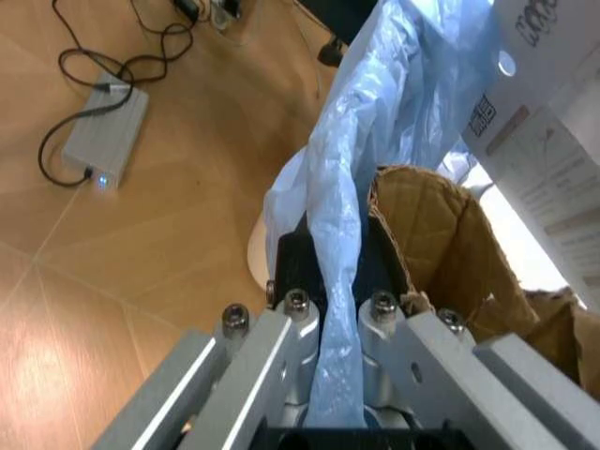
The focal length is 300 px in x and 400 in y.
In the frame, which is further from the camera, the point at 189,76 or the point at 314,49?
the point at 314,49

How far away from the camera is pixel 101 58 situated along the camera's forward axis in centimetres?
96.4

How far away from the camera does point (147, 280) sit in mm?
811

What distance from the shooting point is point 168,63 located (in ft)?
3.578

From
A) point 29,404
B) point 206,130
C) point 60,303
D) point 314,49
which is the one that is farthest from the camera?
point 314,49

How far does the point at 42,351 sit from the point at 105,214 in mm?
280

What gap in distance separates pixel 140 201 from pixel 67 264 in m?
0.216

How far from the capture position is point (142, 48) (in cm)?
105.6

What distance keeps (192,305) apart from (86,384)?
0.268m

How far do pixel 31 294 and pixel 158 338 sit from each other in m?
0.282

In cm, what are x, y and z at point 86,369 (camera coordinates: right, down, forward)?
(-48.2, 24.0, 68.4)

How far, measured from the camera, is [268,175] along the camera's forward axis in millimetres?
1136

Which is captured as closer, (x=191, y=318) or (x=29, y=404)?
(x=29, y=404)

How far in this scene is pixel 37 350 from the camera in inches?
25.74

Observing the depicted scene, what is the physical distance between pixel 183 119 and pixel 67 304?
551 mm

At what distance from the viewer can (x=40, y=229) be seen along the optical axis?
731 mm

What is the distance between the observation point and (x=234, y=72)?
1241 millimetres

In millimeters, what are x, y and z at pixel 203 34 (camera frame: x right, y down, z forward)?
(-387, -593, 1230)

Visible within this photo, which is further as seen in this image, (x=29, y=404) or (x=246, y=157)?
(x=246, y=157)

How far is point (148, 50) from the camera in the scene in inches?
42.02

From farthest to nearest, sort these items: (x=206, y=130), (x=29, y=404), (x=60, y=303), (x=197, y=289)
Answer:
(x=206, y=130) > (x=197, y=289) > (x=60, y=303) > (x=29, y=404)

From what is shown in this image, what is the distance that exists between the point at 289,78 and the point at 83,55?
79.3 centimetres

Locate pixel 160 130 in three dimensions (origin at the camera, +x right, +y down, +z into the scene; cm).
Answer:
(-44.8, -23.8, 98.2)
